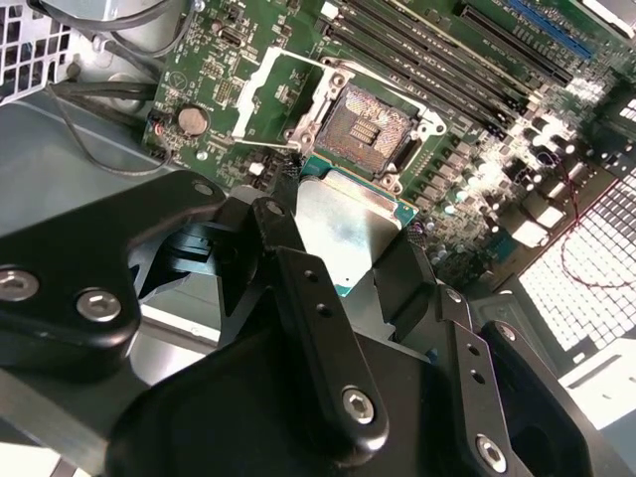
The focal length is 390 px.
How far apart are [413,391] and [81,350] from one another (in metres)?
0.063

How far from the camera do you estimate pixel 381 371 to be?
3.30 inches

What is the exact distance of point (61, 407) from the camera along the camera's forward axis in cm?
5.6

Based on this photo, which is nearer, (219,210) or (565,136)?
(219,210)

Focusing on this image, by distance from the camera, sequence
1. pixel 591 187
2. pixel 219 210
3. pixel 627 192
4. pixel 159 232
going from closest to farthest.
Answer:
pixel 159 232 → pixel 219 210 → pixel 627 192 → pixel 591 187

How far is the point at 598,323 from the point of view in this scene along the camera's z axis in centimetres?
24.1

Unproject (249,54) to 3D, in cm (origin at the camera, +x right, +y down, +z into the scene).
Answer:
(-4.4, -12.1, 25.9)

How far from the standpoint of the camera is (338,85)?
0.263 metres

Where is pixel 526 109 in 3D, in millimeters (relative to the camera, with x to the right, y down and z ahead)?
(146, -88, 272)

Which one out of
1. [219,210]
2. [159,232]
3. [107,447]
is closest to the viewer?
[107,447]

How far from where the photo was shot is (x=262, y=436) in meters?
0.060

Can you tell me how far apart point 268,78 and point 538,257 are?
9.61 inches

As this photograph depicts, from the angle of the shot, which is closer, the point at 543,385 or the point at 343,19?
the point at 543,385

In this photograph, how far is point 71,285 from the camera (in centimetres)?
6.3

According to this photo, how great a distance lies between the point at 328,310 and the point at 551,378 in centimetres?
6.5

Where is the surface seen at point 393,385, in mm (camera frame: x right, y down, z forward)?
(16, 31, 82)

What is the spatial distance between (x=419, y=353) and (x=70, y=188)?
0.222 m

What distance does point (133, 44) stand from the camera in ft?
0.885

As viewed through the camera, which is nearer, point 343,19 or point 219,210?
point 219,210

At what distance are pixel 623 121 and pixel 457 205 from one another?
12.1 cm

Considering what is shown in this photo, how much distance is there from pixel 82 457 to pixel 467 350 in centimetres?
8.0

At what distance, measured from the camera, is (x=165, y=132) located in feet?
0.947

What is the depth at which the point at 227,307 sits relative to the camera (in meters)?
0.111
